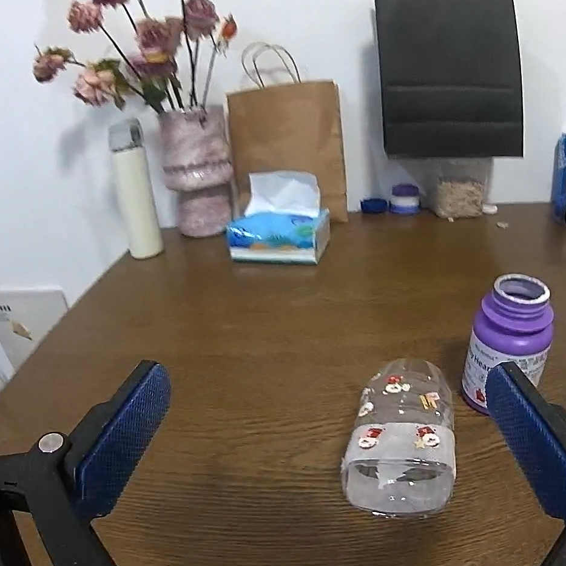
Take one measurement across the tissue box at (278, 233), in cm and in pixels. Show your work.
Physical size ≈ 7.0 cm
Endpoints: (277, 214), (280, 262)
Apparent size = sqrt((280 - 277)^2 + (262 - 214)^2) = 48 px
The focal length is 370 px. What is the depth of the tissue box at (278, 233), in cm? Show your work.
Depth = focal length * physical size / apparent size = 370 * 7.0 / 48 = 54.0 cm
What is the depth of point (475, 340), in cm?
24.8
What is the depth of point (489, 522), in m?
0.169
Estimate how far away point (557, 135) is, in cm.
71.2
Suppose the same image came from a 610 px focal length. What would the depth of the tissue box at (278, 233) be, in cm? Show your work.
Depth = focal length * physical size / apparent size = 610 * 7.0 / 48 = 89.0 cm
